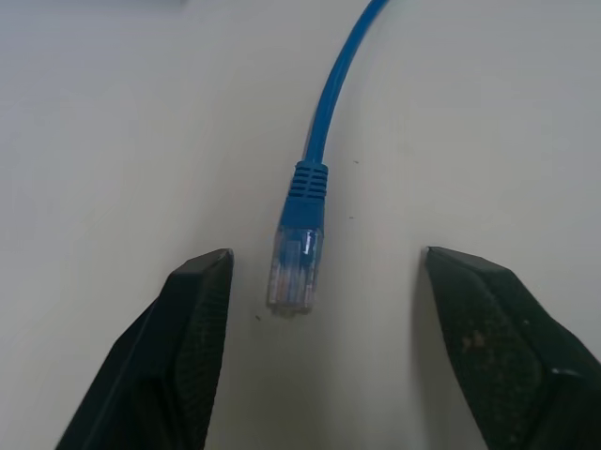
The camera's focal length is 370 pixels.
From the lens, the spot at (245,276) is about one hundred millimetres away.
Measured from the camera, the spot at (284,230) is ninety-six millimetres away.
The distance of the spot at (120,359) from the spot at (284,230) is about forty-eight millimetres.
The spot at (357,217) and the spot at (267,290) are thirty-two millimetres apart.
In camera coordinates, the spot at (328,250) has a depth of one hundred two millimetres.
Ranking the spot at (340,328) and the spot at (120,359) by depth, the farther comes out as the spot at (340,328).
The spot at (245,276) and the spot at (340,328) are twenty-nine millimetres apart.
The spot at (357,217) sits one hundred three millimetres from the camera.
